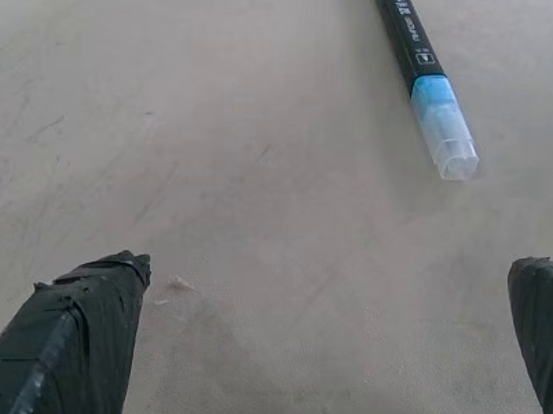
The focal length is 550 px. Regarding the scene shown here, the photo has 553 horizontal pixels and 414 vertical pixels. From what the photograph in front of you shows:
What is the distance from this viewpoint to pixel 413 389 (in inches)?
4.13

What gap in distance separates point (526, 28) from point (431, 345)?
0.421ft

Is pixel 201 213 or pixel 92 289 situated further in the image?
pixel 201 213

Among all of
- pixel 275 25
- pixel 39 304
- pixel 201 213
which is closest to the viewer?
pixel 39 304

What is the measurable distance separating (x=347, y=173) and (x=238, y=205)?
0.030m

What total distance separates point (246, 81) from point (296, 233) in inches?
2.44

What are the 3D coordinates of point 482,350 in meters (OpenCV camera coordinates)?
(0.042, 0.030, 0.111)

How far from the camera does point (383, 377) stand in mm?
107

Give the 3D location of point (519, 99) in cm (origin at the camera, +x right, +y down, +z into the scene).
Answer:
(7.3, -3.2, 16.4)

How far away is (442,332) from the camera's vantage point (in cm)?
11.3

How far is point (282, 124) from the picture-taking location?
0.158 m

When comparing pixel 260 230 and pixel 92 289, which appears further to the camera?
pixel 260 230

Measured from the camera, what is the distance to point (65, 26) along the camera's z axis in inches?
7.83

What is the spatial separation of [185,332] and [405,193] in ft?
0.212

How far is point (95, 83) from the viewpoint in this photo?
17.6 centimetres

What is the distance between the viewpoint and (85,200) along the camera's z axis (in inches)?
5.60

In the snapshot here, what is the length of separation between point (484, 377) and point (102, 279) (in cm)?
7.6

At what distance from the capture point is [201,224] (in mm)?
135

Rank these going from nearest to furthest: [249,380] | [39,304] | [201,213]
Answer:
[39,304] → [249,380] → [201,213]

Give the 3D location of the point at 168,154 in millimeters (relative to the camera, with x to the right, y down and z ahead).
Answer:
(-30, -14, 152)

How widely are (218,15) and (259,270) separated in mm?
113

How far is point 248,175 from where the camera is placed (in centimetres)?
14.5
